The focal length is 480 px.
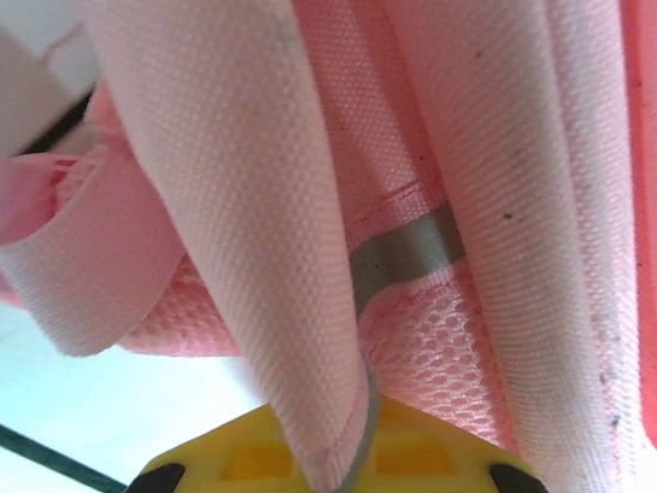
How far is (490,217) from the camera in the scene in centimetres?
7.0

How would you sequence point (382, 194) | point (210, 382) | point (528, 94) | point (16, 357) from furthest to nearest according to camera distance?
point (210, 382) → point (16, 357) → point (382, 194) → point (528, 94)

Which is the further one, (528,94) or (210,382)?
(210,382)

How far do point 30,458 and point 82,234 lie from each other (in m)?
0.066

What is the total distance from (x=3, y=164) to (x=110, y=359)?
5.4 cm

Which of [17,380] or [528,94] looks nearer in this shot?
[528,94]

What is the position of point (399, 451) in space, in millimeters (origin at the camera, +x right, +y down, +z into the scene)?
(11, 31, 72)

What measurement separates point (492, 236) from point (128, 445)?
10.5cm

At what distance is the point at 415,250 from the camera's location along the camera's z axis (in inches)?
3.29

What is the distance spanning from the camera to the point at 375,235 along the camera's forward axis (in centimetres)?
8.4

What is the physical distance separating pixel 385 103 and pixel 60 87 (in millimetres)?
67

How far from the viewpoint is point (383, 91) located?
0.076 metres

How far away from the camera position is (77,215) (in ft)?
0.256

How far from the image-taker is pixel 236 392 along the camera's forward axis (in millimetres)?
138

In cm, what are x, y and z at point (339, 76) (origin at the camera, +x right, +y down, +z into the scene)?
(0.2, -2.7, 7.4)

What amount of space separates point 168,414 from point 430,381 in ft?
0.248

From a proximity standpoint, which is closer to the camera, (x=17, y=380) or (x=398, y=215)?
(x=398, y=215)

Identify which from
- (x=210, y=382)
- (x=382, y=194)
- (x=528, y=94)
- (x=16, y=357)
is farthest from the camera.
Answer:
(x=210, y=382)

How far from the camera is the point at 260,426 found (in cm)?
7.4

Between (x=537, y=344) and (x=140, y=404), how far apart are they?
9.7cm

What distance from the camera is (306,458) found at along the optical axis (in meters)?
0.064

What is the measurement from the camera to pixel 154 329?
8.9cm

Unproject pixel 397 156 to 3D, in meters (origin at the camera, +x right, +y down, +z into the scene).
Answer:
(0.011, -0.015, 0.079)
